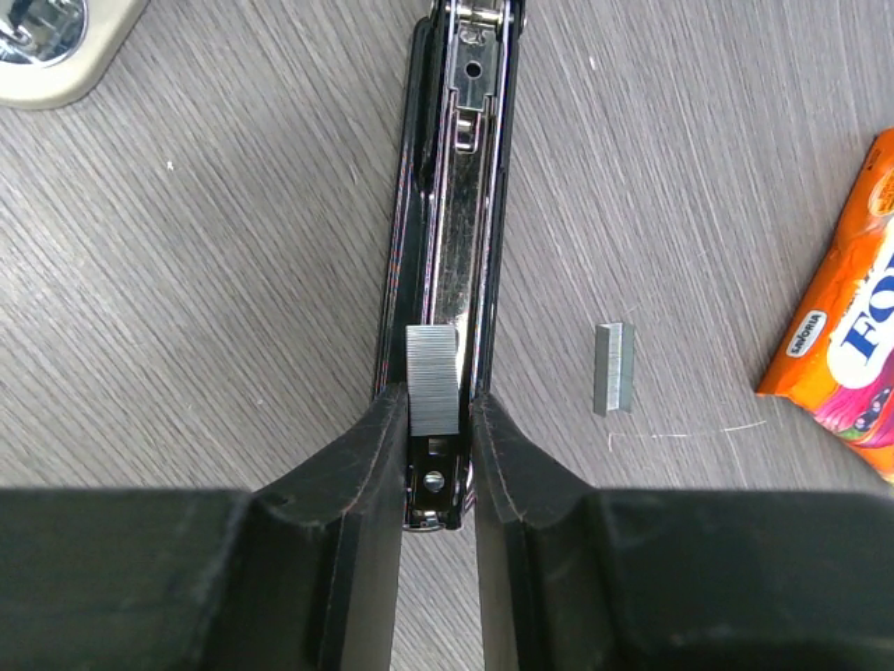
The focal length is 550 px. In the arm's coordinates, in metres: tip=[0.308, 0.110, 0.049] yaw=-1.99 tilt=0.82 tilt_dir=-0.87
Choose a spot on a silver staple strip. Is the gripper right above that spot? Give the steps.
Silver staple strip: at (433, 383)
Going straight down, the gripper lands at: (438, 401)
Gap right in the picture ≈ -0.004 m
Gap up in the picture ≈ 0.006 m
Picture right, in the arm's axes = (cos(yaw), sin(yaw)) = (cos(-1.99), sin(-1.99)) = (-0.407, -0.913)
Picture up, in the arm's axes = (-sin(yaw), cos(yaw)) = (0.913, -0.407)
Move = gap right × picture right + gap up × picture up = -0.004 × (-0.407, -0.913) + 0.006 × (0.913, -0.407) = (0.007, 0.001) m
Target = tip + move = (0.308, 0.110) + (0.007, 0.001) = (0.315, 0.111) m
Length of the move = √(0.007² + 0.001²) = 0.007 m
Lined up (within 0.02 m)? 0.007 < 0.02, so yes
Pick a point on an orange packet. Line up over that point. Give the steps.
Orange packet: at (833, 362)
Going straight down, the gripper lands at: (438, 401)
Gap right in the picture ≈ 0.190 m
Gap up in the picture ≈ -0.006 m (as if seen from straight overhead; perspective puts the point's pixel above the landing spot)
Picture right, in the arm's axes = (cos(yaw), sin(yaw)) = (cos(-1.99), sin(-1.99)) = (-0.407, -0.913)
Picture up, in the arm's axes = (-sin(yaw), cos(yaw)) = (0.913, -0.407)
Move = gap right × picture right + gap up × picture up = 0.190 × (-0.407, -0.913) + (-0.006) × (0.913, -0.407) = (-0.083, -0.171) m
Target = tip + move = (0.308, 0.110) + (-0.083, -0.171) = (0.225, -0.061) m
Length of the move = √((-0.083)² + (-0.171)²) = 0.190 m
Lined up before moving (within 0.02 m)? 0.190 ≥ 0.02, so no
